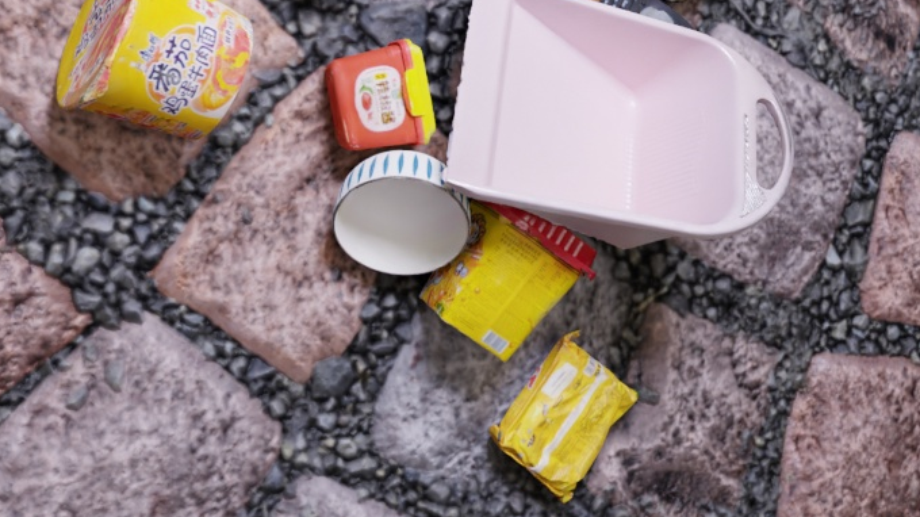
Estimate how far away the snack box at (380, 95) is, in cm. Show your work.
Opposite edges: (394, 41), (414, 147)
Real size ~ 9.3 cm
Size in pixels = sqrt((414 - 394)**2 + (147 - 41)**2) = 108 px
Focal length ~ 1240 px
Distance = focal length * real size / size in pixels = 1240 * 9.3 / 108 = 106.8 cm
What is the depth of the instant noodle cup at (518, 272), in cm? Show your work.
Opposite edges: (563, 227), (485, 349)
Real size ~ 12.6 cm
Size in pixels = sqrt((563 - 485)**2 + (349 - 227)**2) = 145 px
Distance = focal length * real size / size in pixels = 1240 * 12.6 / 145 = 107.8 cm
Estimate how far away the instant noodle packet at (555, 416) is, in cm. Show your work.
Opposite edges: (605, 366), (527, 469)
Real size ~ 11.8 cm
Size in pixels = sqrt((605 - 527)**2 + (469 - 366)**2) = 129 px
Distance = focal length * real size / size in pixels = 1240 * 11.8 / 129 = 113.4 cm
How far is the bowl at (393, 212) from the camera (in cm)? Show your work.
Opposite edges: (332, 216), (470, 216)
Real size ~ 11.8 cm
Size in pixels = 470 - 332 = 138 px
Distance = focal length * real size / size in pixels = 1240 * 11.8 / 138 = 106.0 cm
